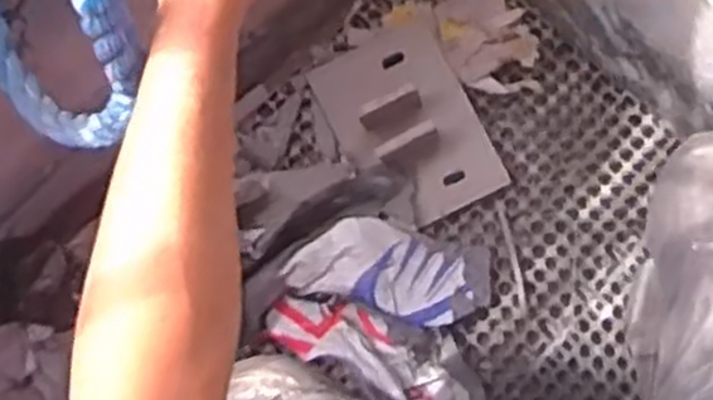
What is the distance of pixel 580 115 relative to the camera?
129.2 centimetres

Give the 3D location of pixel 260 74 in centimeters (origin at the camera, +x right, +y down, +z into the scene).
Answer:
(-13.6, -17.7, 130.2)

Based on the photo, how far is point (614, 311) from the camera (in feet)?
4.049

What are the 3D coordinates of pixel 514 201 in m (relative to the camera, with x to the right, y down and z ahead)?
(0.217, 0.002, 1.261)

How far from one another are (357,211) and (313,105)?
0.591ft

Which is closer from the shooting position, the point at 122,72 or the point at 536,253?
the point at 122,72

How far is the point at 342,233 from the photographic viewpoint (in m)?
1.137

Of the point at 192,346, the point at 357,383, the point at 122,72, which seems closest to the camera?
the point at 192,346

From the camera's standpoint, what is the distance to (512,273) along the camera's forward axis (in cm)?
123.9

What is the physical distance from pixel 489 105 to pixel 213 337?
0.897 metres

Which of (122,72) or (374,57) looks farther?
(374,57)

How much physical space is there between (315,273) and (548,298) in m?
0.325

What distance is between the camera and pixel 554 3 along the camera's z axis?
49.93 inches

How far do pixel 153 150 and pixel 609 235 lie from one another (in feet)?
3.052

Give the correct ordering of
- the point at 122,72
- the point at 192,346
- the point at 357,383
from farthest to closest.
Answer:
the point at 357,383 → the point at 122,72 → the point at 192,346

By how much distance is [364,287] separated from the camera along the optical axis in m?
1.149

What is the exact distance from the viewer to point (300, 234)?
1.111 m

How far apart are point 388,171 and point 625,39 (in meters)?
0.360

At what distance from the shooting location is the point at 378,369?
116.2cm

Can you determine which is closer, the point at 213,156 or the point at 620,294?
the point at 213,156

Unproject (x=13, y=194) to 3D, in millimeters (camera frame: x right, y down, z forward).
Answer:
(-372, -7, 1014)

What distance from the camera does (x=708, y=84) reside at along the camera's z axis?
45.80 inches

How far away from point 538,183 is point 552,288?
14.6 cm
